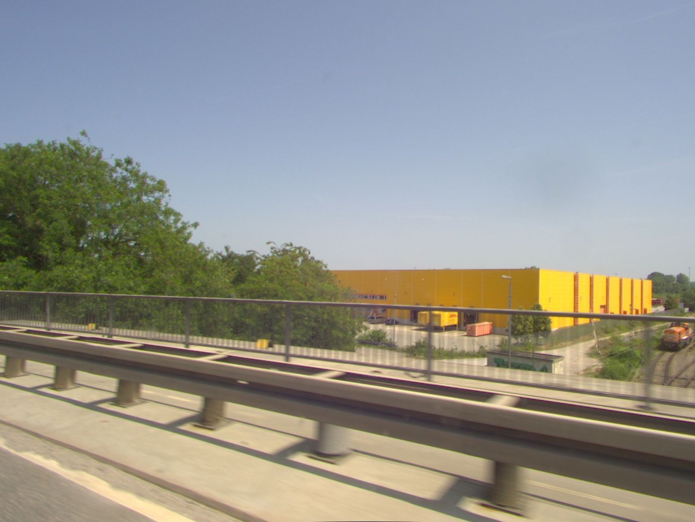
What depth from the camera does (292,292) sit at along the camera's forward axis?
30901mm

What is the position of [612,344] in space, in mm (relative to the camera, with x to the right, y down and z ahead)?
(43804, 13285, 68491)

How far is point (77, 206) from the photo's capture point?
19.4m

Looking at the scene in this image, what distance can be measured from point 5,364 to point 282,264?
26926 mm

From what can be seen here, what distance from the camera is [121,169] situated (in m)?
23.0

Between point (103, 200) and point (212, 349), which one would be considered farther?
point (103, 200)

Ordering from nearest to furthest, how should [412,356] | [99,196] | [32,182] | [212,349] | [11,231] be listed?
1. [212,349]
2. [32,182]
3. [11,231]
4. [99,196]
5. [412,356]

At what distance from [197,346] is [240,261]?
84.5 feet

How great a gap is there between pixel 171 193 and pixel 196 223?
6.83 feet

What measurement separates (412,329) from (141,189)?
2114 cm

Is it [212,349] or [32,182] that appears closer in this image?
[212,349]

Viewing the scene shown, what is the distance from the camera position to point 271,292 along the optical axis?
29.9 meters

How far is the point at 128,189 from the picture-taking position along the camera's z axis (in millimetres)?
22716

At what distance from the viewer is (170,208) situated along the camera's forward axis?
929 inches

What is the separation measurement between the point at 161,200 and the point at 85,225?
4253mm

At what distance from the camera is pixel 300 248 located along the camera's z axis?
40324mm

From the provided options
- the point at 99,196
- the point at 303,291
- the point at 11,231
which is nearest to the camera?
the point at 11,231

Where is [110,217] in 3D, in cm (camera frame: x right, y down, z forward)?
(-1114, -196, 2059)

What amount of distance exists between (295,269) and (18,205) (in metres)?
16.7

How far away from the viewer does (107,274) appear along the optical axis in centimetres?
2013

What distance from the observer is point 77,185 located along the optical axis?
20.0 metres

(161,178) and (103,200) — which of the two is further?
(161,178)

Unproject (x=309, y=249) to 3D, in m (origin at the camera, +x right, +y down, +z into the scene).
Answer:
(-3.59, -0.99, 40.12)
